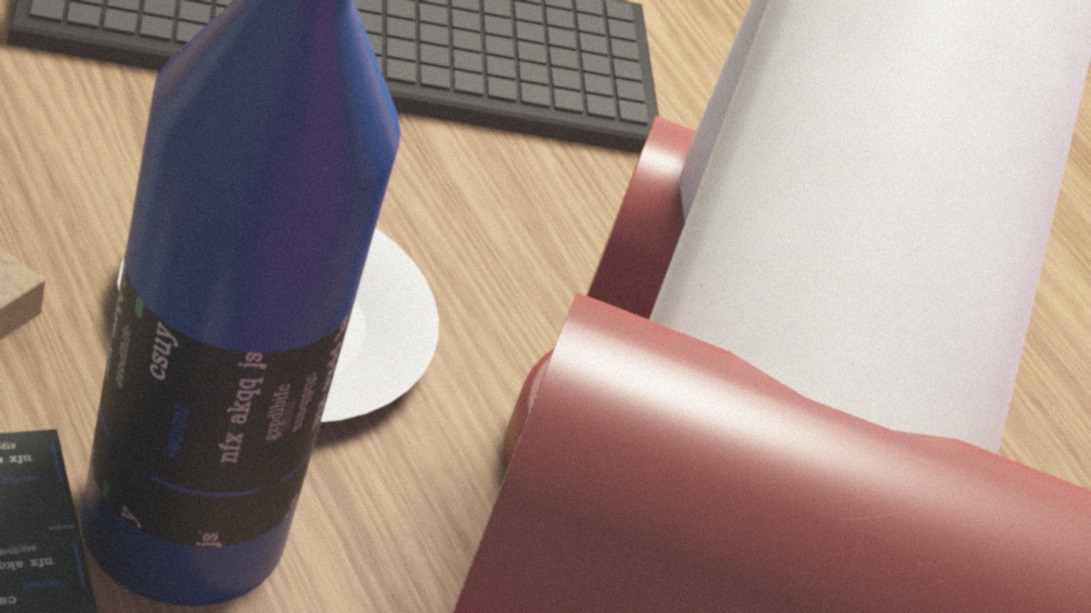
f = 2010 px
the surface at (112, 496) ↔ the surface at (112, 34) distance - 0.341 m
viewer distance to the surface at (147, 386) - 0.756 m
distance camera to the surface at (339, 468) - 0.909 m
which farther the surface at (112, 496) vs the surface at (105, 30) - the surface at (105, 30)
